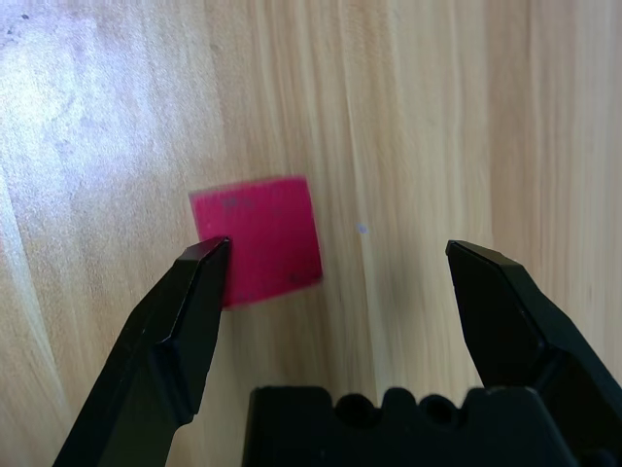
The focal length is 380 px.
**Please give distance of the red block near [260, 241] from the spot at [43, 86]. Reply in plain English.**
About 0.095 m.

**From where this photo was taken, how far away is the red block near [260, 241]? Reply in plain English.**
Close to 0.151 m.

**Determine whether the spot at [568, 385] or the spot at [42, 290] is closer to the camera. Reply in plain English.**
The spot at [568, 385] is nearer the lens.

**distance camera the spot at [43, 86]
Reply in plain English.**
It's 0.134 m away.

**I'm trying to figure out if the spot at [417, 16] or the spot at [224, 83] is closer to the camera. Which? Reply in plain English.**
The spot at [224, 83], I think.

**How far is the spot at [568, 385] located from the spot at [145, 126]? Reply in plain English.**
About 0.152 m apart.

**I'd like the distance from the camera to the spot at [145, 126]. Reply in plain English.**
About 0.147 m.

